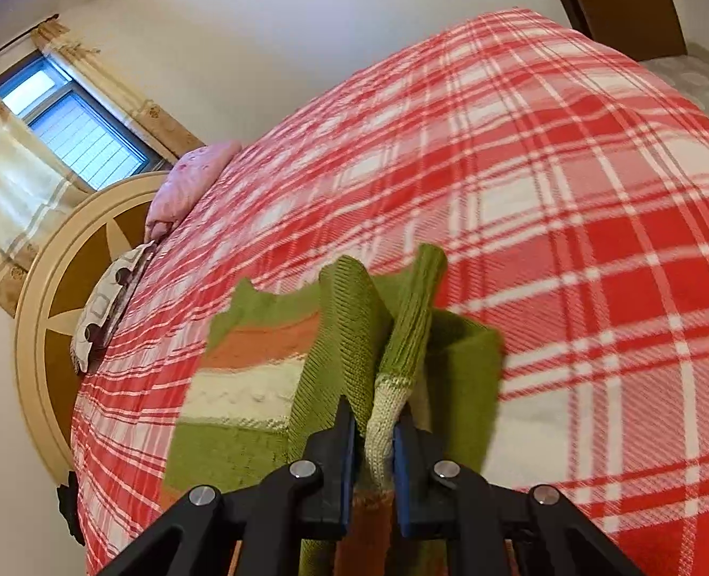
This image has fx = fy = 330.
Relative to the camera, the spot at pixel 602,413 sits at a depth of 4 in.
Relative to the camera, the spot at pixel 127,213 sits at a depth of 58 in.
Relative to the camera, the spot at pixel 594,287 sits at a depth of 5 in.
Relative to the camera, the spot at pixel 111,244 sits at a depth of 54 in.
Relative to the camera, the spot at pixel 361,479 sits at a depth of 3 in.
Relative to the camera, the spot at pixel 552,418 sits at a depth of 5 in.
